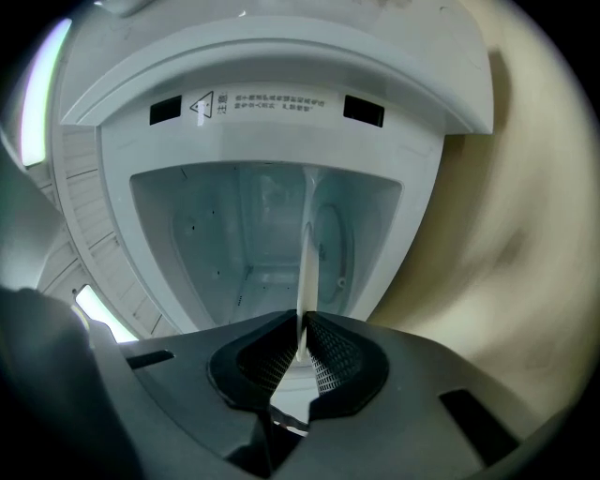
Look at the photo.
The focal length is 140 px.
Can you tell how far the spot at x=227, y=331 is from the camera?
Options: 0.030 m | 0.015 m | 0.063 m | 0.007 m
0.063 m
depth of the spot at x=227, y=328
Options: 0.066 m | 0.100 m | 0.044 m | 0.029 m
0.066 m
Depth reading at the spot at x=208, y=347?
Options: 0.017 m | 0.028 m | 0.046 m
0.046 m
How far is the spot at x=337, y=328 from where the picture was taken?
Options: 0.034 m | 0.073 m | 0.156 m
0.073 m
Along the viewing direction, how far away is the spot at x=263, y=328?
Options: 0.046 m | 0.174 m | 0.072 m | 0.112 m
0.072 m
